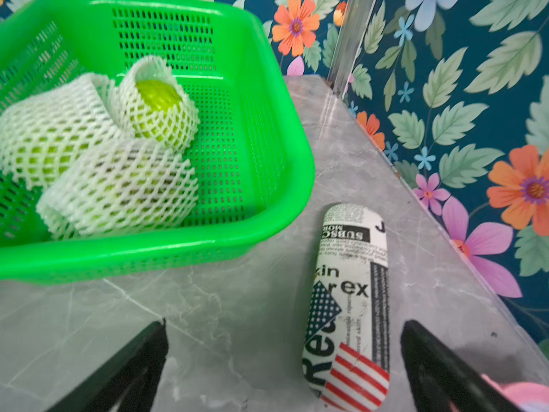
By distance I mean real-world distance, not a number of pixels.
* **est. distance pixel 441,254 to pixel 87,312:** 13.8 in.
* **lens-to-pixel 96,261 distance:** 4.9 in.
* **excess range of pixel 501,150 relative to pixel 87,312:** 2.7 in.
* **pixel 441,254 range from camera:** 10.7 in.
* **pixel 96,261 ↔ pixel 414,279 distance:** 10.6 in.
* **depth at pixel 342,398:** 6.1 in.
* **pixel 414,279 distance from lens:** 9.6 in.
